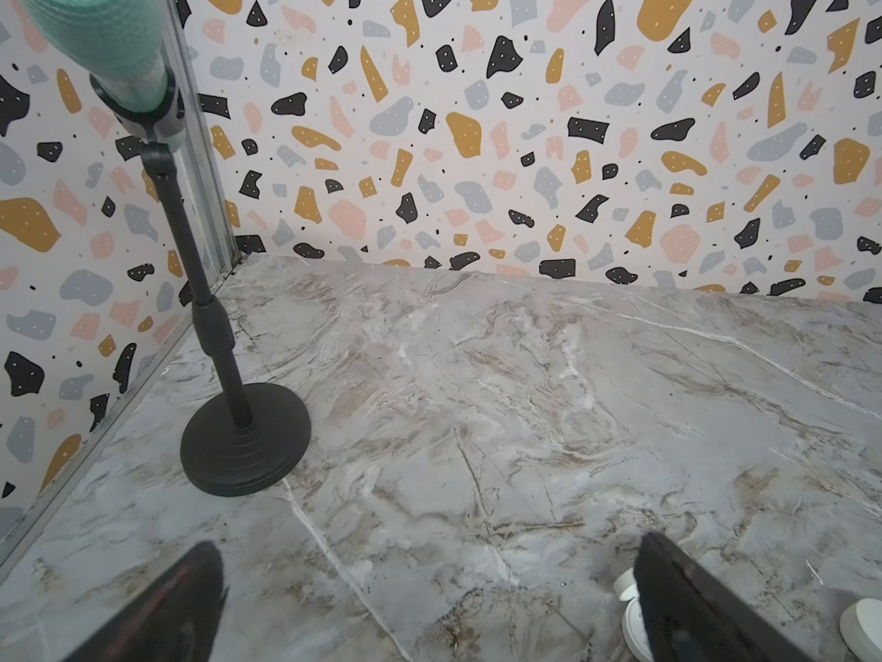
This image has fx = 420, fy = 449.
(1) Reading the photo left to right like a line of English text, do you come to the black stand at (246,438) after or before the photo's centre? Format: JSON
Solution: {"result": "before"}
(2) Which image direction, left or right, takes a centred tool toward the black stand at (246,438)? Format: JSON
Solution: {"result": "left"}
